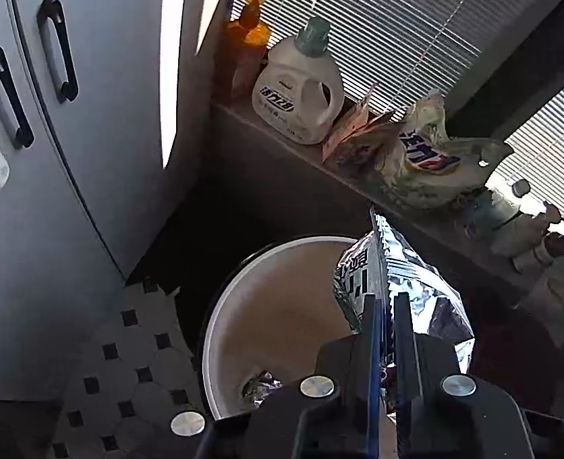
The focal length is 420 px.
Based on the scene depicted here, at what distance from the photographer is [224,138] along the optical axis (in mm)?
866

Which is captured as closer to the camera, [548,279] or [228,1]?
[228,1]

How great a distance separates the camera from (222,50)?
678 millimetres

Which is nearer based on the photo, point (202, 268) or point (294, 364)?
point (294, 364)

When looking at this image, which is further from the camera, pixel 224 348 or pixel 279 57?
pixel 279 57

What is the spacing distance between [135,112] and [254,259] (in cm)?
31.0

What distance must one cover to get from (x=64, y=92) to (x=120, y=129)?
0.16 m

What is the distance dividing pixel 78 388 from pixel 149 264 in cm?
36.9

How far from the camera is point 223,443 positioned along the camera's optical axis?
0.247ft

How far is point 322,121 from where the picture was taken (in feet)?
2.38

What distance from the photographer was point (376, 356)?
0.305 feet

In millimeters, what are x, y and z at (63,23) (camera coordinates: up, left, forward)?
(158, 190, 277)

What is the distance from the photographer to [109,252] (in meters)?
0.72

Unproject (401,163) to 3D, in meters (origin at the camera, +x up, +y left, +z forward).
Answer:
(0.115, -0.203, 0.685)

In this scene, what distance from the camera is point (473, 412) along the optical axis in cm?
6.5

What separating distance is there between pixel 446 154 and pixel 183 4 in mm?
473

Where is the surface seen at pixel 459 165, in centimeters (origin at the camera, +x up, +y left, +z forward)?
(10.8, -29.6, 64.5)

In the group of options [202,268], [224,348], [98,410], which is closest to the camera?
[224,348]

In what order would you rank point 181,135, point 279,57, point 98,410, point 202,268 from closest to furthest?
point 279,57
point 181,135
point 98,410
point 202,268

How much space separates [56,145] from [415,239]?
0.68 m

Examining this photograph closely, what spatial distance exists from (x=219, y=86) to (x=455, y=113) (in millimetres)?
443

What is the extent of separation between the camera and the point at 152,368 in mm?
937

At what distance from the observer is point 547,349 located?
89.5cm
